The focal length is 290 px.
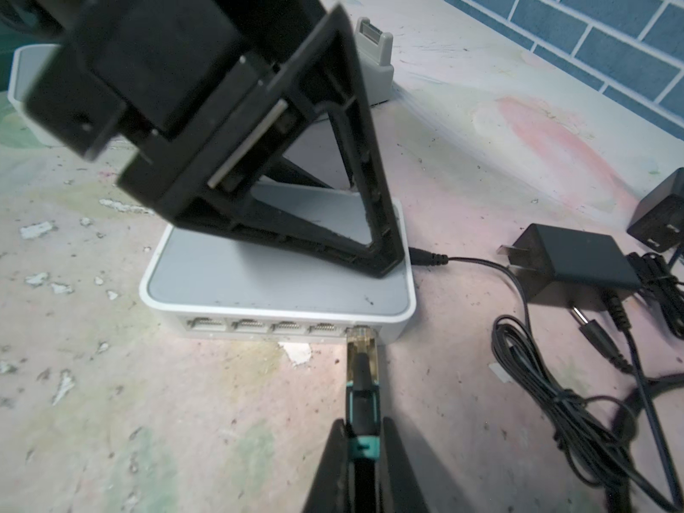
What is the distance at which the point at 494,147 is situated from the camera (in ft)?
0.803

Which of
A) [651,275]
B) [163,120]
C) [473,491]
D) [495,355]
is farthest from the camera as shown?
[651,275]

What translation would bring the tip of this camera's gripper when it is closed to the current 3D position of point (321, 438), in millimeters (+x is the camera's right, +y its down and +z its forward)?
(-13, 8, 12)

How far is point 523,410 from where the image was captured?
11.7 centimetres

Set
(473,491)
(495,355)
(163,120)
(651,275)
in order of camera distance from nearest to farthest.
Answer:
(163,120), (473,491), (495,355), (651,275)

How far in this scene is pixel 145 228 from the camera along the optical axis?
15.2 centimetres

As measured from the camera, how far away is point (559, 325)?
14.5 centimetres

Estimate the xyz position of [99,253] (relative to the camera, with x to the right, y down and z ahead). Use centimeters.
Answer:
(-11.1, -0.1, 14.0)

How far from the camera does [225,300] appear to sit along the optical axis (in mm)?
109

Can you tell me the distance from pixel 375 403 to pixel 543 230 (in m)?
0.126

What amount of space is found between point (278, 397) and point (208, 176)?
0.260ft

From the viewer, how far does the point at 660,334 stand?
0.491ft

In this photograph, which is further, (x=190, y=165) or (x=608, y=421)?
(x=608, y=421)

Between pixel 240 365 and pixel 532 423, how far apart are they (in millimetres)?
124

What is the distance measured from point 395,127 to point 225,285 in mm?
192

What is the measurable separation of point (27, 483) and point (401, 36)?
0.465 m

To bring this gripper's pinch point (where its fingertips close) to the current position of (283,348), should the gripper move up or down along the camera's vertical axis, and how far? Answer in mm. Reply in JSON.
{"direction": "up", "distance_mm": 18}

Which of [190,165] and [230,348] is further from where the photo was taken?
[230,348]

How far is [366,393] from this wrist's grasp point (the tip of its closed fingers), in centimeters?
1.2

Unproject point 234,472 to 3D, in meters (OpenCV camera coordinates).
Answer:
(-0.036, 0.068, 0.096)

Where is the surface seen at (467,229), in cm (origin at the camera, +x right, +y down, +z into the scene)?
(8.1, -1.5, 17.9)

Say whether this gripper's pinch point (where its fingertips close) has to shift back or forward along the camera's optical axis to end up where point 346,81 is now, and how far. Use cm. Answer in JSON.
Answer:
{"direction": "back", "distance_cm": 1.9}

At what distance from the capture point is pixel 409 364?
124 millimetres

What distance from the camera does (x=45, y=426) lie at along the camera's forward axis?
100 mm

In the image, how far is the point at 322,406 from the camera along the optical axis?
0.362ft

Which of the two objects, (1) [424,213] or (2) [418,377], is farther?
(1) [424,213]

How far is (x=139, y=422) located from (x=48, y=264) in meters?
0.083
